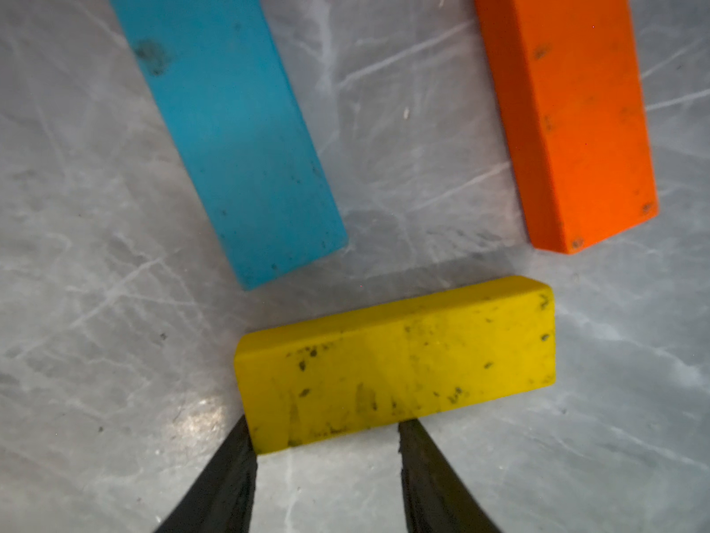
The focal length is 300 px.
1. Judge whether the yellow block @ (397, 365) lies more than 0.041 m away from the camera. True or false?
True.
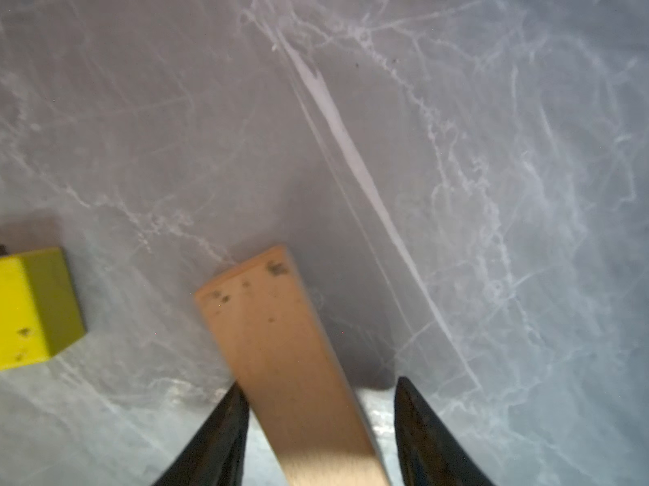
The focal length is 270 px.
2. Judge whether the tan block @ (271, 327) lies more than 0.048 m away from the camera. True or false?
True.
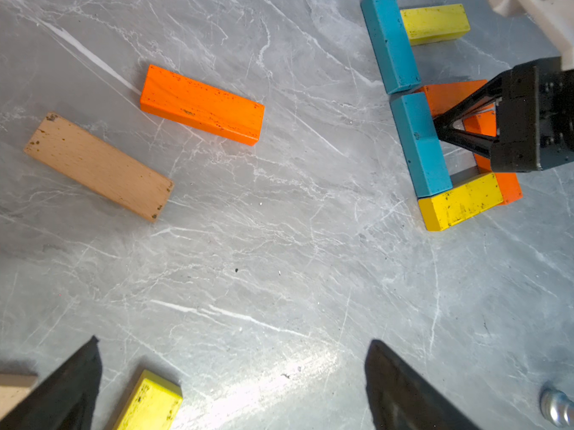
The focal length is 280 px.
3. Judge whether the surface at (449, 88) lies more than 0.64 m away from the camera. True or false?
False.
